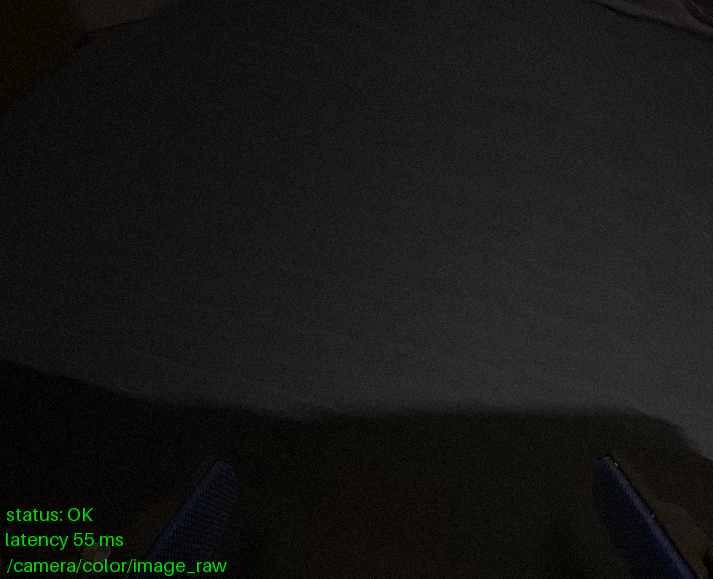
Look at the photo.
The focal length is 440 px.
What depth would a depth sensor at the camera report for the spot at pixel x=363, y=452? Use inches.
6.3
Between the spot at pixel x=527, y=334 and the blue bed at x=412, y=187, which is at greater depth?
blue bed at x=412, y=187
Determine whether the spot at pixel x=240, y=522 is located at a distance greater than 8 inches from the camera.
No
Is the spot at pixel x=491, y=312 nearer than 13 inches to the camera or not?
Yes
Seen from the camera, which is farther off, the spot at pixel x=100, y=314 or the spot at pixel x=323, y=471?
spot at pixel x=100, y=314
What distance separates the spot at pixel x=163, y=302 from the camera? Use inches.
9.1
